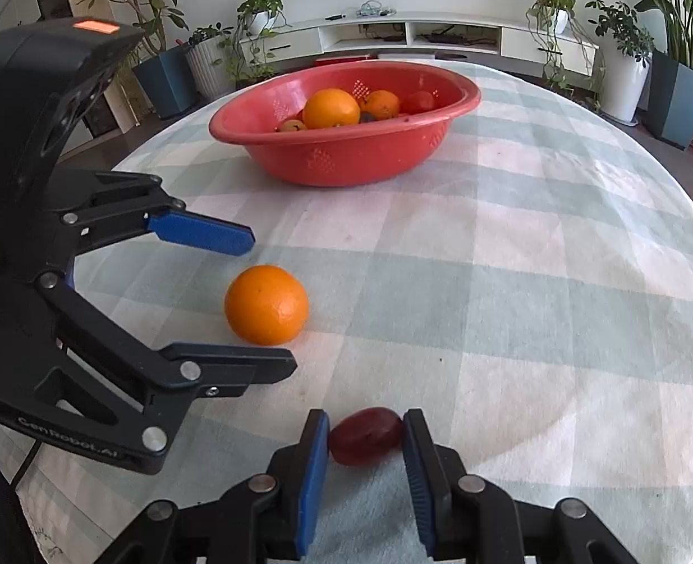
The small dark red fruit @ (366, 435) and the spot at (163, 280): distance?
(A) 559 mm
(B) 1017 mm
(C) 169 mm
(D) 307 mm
C
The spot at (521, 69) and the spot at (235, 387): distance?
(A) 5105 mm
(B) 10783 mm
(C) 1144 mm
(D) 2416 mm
D
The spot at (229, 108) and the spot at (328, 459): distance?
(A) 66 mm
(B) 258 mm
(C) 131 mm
B
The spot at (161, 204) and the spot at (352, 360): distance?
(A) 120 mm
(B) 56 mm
A
